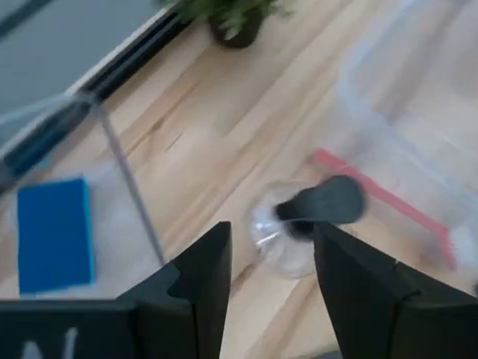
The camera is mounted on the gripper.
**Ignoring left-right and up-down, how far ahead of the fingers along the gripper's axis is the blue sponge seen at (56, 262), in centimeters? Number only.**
15.9

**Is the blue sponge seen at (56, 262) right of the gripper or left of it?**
left

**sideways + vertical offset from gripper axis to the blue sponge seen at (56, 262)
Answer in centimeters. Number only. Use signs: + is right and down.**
[-18.8, 11.8]

